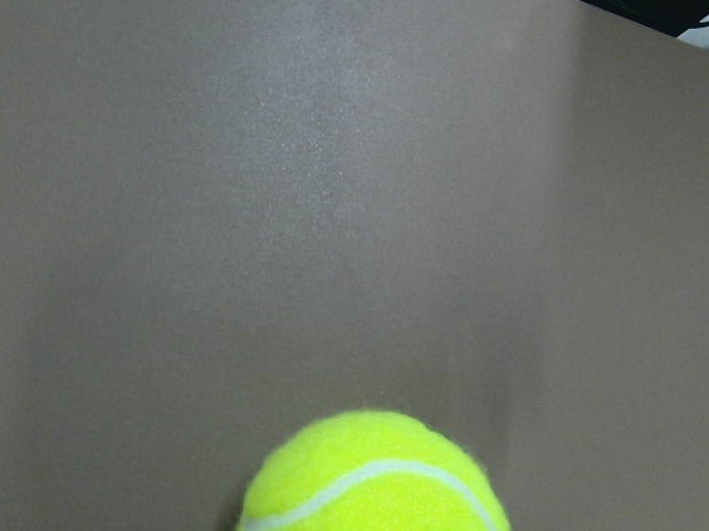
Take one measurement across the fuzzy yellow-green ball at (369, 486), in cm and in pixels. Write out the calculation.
Actual span ≈ 6.6 cm
Edge pixels: (249, 486), (490, 486)
Apparent span = 490 - 249 = 241 px
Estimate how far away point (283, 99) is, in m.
0.202
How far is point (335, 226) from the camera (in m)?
0.198
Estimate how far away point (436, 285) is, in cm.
20.4
